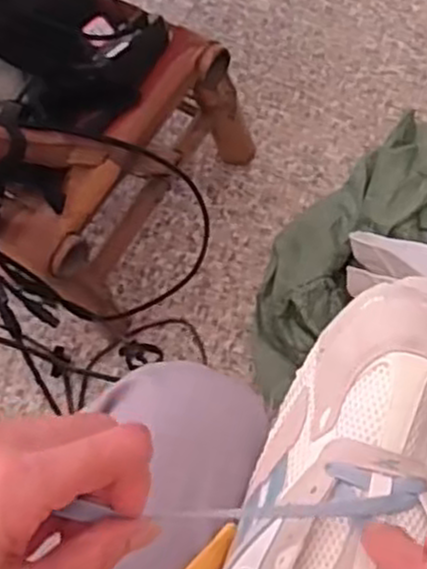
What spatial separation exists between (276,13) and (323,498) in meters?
0.88

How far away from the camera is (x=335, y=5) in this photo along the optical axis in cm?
107.2

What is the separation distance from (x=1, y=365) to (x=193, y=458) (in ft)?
1.90

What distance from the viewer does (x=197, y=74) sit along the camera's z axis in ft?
2.51

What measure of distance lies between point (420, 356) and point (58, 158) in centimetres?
40.9

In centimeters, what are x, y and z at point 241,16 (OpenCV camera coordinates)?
(4.3, -39.3, 108.5)

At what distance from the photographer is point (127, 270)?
0.96 meters

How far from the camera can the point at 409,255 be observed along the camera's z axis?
86.1 centimetres

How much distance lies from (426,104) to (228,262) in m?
0.35

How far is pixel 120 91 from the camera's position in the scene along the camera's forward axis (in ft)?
2.37

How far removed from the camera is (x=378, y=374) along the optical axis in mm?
375

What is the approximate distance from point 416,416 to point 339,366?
4.9cm

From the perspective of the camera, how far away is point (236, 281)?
36.90 inches

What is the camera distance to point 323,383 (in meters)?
0.40

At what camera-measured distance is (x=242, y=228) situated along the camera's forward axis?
959 mm

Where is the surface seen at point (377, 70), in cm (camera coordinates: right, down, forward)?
(23.0, -30.0, 101.5)

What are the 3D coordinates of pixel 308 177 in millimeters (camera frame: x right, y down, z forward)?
(127, -141, 972)
